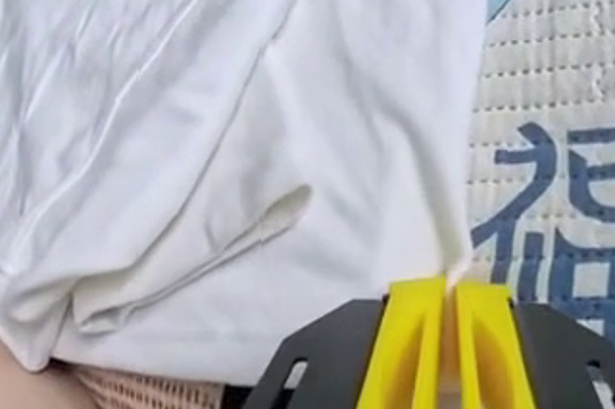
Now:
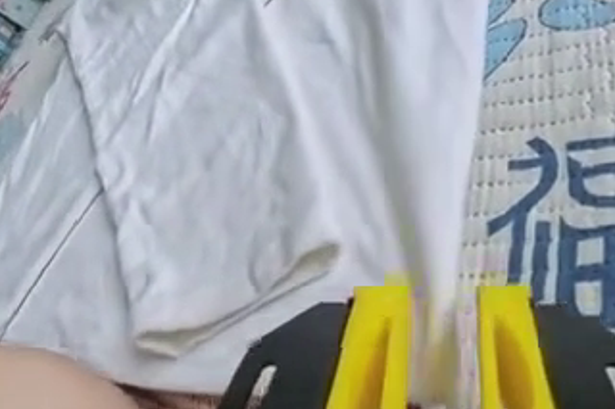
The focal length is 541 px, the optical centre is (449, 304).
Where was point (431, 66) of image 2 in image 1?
[401, 23]
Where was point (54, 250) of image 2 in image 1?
out of view
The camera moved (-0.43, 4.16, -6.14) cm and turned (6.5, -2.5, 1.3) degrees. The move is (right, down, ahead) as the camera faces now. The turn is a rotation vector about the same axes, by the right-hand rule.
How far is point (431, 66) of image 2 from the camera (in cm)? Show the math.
Match in image 1: (401, 23)
Lens distortion: too large to triangulate
Estimated depth ≈ 33.8 cm
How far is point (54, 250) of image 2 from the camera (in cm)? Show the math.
Match in image 1: out of view, so can't triangulate
Estimated depth ≈ 46.4 cm
